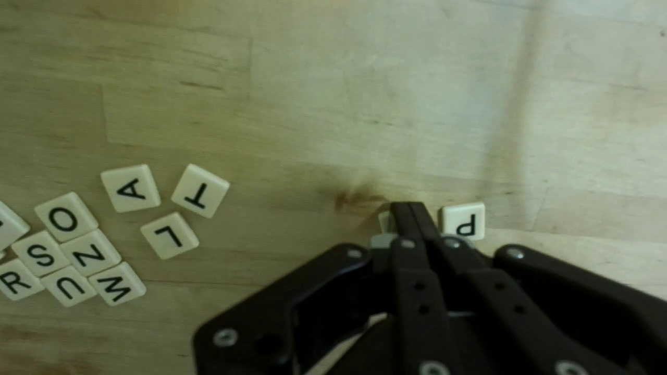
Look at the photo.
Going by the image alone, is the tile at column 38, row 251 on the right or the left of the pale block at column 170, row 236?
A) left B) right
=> A
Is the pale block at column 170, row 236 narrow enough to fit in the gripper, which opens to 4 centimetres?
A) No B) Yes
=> B
